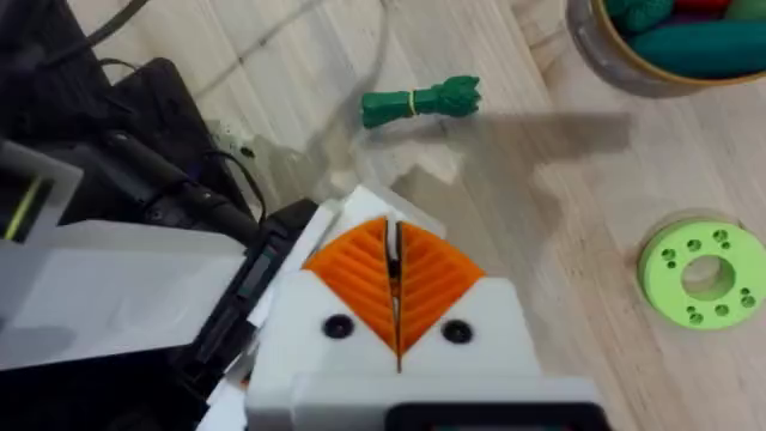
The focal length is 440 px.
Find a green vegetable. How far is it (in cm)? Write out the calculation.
Pixel: (418, 102)
Edges: (360, 109), (479, 94)
Apparent size = √((479 - 360)² + (109 - 94)²) = 120 px
Physical size ≈ 9.6 cm
Depth = focal length × physical size / apparent size = 440 × 9.6 / 120 = 35.2 cm
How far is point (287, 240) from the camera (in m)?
0.208
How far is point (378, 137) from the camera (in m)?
0.387
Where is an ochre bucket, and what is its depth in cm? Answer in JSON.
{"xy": [652, 54], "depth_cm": 27.2}
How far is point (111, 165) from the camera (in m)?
0.224
